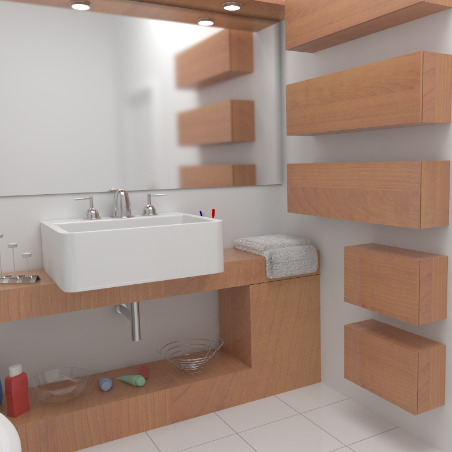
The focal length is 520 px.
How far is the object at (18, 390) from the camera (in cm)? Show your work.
Edge pixels: (15, 364), (18, 416)
Physical span ≈ 21.2 cm
Span in pixels = √((18 - 15)² + (416 - 364)²) = 52 px
Distance = focal length × physical span / span in pixels = 520 × 21.2 / 52 = 212.0 cm
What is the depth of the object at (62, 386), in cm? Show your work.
Edge pixels: (28, 384), (88, 376)
Physical span ≈ 26.3 cm
Span in pixels = √((88 - 28)² + (384 - 376)²) = 61 px
Distance = focal length × physical span / span in pixels = 520 × 26.3 / 61 = 224.2 cm
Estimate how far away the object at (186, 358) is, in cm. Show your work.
Edge pixels: (158, 352), (219, 348)
Physical span ≈ 29.7 cm
Span in pixels = √((219 - 158)² + (352 - 348)²) = 61 px
Distance = focal length × physical span / span in pixels = 520 × 29.7 / 61 = 253.2 cm
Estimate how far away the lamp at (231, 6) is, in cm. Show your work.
Edge pixels: (222, 5), (241, 5)
Physical span ≈ 9.1 cm
Span in pixels = 241 - 222 = 19 px
Distance = focal length × physical span / span in pixels = 520 × 9.1 / 19 = 249.1 cm
